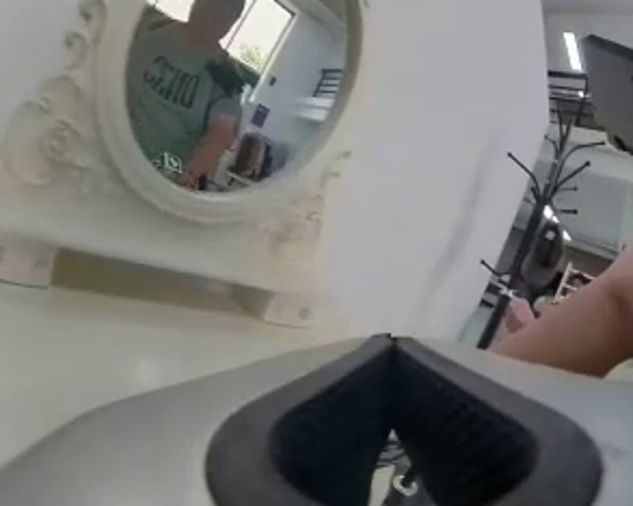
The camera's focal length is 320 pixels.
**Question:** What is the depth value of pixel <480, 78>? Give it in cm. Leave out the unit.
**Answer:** 99.0

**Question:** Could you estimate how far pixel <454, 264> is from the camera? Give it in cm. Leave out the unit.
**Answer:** 140.4

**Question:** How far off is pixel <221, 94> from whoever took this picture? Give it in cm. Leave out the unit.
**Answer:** 59.3

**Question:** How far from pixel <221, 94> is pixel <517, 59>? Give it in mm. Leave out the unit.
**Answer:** 1325

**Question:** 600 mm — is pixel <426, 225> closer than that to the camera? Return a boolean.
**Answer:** False

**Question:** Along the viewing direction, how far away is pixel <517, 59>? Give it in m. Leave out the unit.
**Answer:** 1.110

